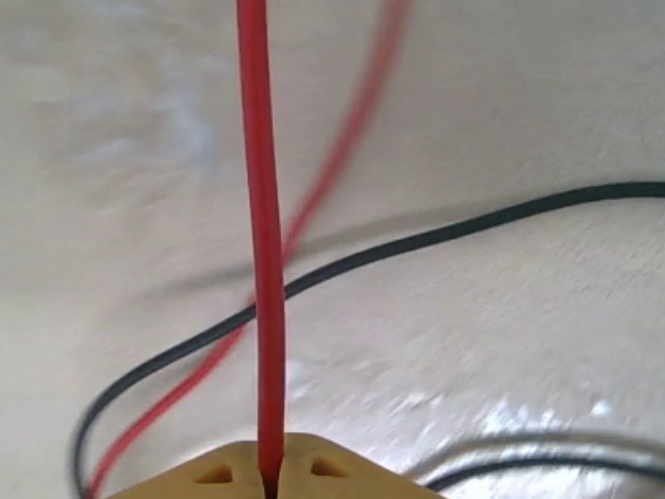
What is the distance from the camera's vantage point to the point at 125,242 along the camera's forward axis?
0.17 m

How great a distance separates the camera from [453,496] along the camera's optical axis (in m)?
0.16

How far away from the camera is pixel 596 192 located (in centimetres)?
14.0

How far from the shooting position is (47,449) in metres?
0.18

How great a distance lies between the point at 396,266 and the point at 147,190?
0.07m

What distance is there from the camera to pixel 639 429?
5.85 inches

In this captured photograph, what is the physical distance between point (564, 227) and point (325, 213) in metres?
0.05

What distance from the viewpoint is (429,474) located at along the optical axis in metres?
0.16

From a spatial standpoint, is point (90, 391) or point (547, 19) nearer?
point (547, 19)

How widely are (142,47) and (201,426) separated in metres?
0.10

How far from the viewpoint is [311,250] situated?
0.514ft

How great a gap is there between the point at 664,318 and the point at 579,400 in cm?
2.5

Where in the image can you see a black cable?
[491,218]

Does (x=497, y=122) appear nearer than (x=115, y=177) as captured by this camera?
Yes

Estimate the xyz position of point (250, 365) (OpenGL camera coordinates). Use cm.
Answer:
(-2.1, -2.9, -16.6)

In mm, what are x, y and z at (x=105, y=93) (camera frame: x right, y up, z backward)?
(-58, 39, -161)

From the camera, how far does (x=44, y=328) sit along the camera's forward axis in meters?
0.18
